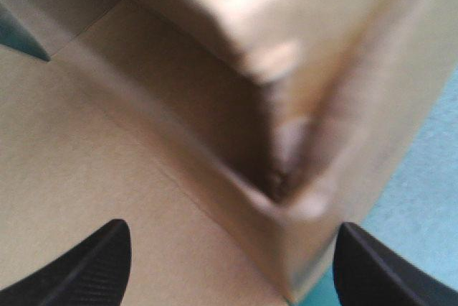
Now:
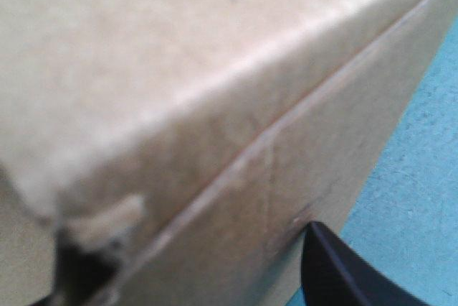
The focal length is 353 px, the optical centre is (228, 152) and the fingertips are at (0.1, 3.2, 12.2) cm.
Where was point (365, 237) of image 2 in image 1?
[418, 175]
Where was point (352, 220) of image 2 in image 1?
[407, 159]
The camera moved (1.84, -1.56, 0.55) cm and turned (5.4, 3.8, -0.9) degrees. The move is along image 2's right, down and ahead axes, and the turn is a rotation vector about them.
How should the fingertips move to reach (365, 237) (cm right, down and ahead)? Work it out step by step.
Same point in image 1: (418, 175)
Lens distortion: small
Corrected for the turn = (418, 175) rotated by (-5.4, -3.8, 0.9) degrees = (390, 210)
Disparity in y = 210 - 237 = -27 px
Pixels from centre = 210 - 152 = 58 px
Depth = (focal length · move down - pixels from centre · move ahead) / disparity = (353 · (-1.56) - 58 · 0.55) / (-27) = (-550.68 - 31.9) / (-27) = -582.58 / (-27) = 21.6 cm
Right of the camera = (x - centre x) · depth / focal length = (365 - 228) · 21.6 / 353 = 8.4 cm
Down from the camera = (y - centre y) · depth / focal length = (237 - 152) · 21.6 / 353 = 5.2 cm
Offset = (right, down, depth) - fingertips = (8.4, 5.2, 21.6) - (0.1, 3.2, 12.2) = (8.3, 2.0, 9.4) cm
Between the fingers? no
